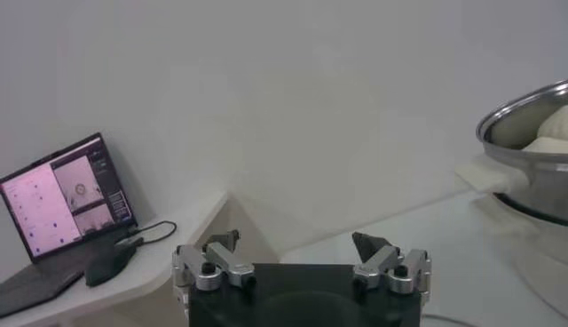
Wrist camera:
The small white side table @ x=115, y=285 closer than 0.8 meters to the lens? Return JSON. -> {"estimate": true}
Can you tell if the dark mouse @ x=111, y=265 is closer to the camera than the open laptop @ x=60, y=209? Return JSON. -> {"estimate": true}
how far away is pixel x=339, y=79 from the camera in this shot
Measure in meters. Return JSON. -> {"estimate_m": 0.623}
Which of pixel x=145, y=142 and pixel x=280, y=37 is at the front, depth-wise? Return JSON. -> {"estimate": "pixel x=280, y=37"}
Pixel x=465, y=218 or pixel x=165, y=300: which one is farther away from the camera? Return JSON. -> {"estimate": "pixel x=165, y=300"}
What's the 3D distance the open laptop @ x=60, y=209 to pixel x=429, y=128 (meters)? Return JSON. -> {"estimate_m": 0.931}
